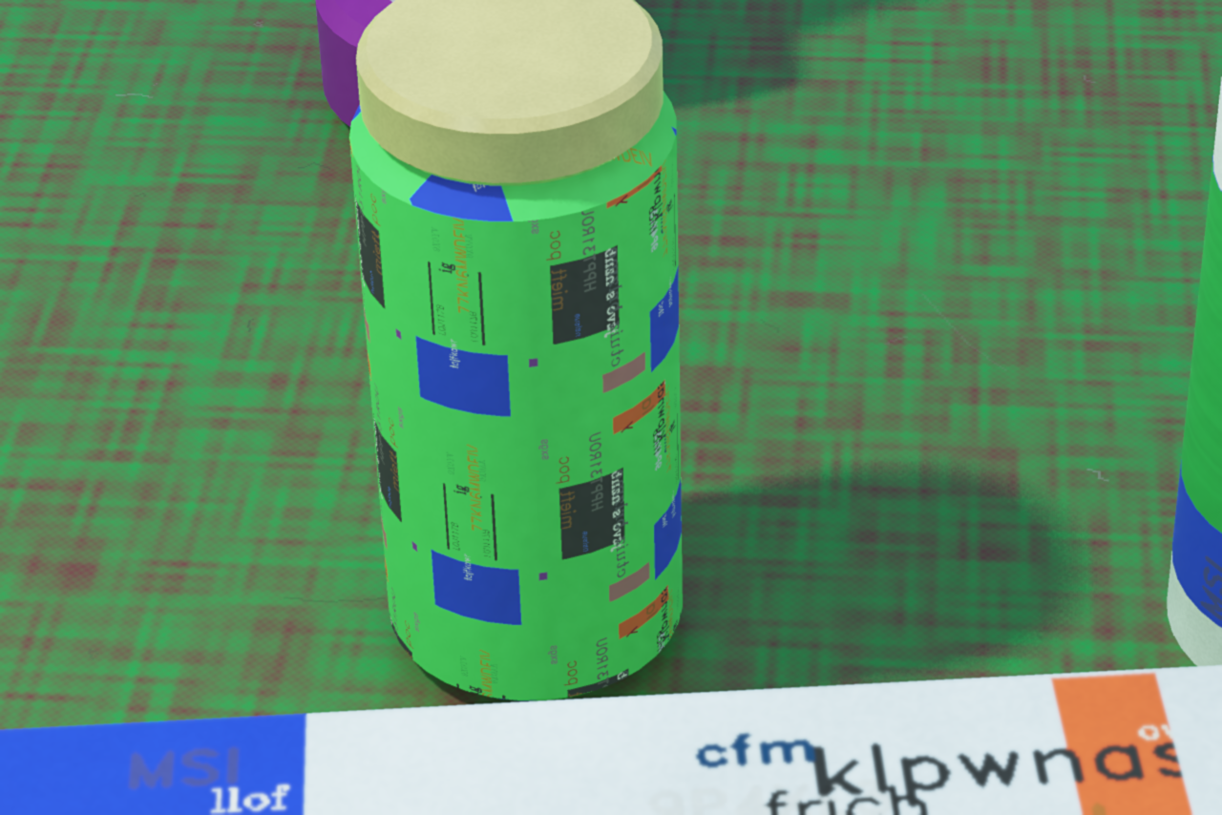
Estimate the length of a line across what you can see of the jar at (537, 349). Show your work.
Actual size ≈ 6.2 cm
Endpoints: (367, 352), (679, 348)
Size in the image = √((679 − 367)² + (352 − 348)²) = 312 px
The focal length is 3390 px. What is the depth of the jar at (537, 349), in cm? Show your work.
Depth = focal length × actual size / size in the image = 3390 × 6.2 / 312 = 67.4 cm
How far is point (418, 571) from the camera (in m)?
0.70
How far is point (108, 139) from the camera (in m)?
0.89
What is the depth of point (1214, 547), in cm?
70.3
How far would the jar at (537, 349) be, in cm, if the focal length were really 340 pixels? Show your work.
Depth = focal length × actual size / size in the image = 340 × 6.2 / 312 = 6.8 cm
